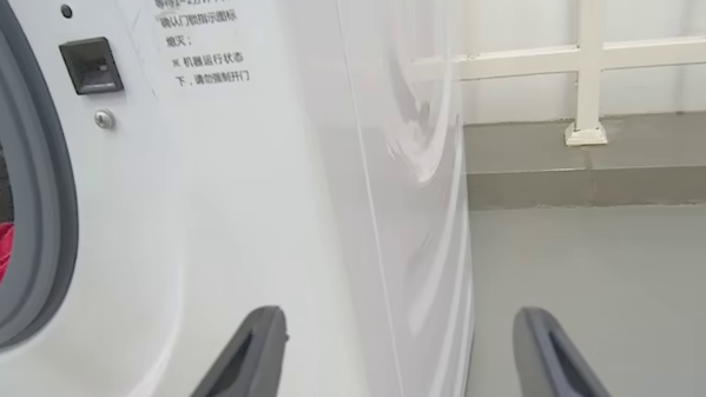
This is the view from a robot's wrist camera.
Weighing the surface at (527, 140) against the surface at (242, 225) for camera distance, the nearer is the surface at (242, 225).
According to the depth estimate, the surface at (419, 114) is 41.7 centimetres from the camera.
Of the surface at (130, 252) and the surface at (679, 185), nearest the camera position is the surface at (130, 252).
